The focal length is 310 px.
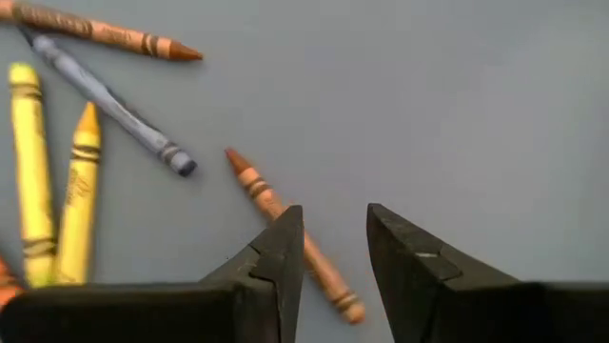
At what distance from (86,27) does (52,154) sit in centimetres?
5.5

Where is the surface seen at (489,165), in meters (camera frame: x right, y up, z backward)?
(0.103, 0.004, -0.172)

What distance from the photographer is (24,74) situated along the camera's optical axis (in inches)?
4.65

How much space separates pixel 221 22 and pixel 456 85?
0.135 meters

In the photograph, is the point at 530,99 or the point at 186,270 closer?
the point at 186,270

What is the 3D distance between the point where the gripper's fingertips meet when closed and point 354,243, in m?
0.037

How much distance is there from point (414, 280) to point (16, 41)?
172 millimetres

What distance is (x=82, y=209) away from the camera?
11.3 centimetres

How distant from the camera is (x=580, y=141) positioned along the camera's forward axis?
0.641 ft

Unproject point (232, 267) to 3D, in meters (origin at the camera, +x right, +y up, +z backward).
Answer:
(-0.015, -0.020, -0.065)

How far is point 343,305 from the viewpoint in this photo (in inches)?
5.22

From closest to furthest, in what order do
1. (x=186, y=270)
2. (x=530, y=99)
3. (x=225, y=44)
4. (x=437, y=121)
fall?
(x=186, y=270)
(x=225, y=44)
(x=437, y=121)
(x=530, y=99)

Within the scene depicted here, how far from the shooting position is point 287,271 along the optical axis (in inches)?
2.90

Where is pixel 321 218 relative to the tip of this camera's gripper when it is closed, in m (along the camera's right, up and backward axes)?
(-0.003, -0.002, -0.031)

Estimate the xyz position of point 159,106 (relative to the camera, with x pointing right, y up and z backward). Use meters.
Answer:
(-0.063, 0.029, -0.134)

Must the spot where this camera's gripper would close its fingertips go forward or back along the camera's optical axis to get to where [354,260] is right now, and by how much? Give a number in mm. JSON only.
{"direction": "forward", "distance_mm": 30}

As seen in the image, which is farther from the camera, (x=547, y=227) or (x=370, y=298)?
(x=547, y=227)

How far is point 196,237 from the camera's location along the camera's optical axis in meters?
0.126

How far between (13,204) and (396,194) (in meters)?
0.157

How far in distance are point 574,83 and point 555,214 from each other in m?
0.098

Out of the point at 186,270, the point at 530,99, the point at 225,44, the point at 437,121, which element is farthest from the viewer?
the point at 530,99

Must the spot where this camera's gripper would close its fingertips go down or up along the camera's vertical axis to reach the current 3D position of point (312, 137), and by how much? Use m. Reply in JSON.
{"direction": "up", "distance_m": 0.035}

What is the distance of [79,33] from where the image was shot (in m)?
0.129

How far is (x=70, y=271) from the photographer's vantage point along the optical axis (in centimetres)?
10.8

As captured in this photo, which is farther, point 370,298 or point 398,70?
point 398,70

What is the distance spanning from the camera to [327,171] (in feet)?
0.482

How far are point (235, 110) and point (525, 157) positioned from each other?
167 millimetres
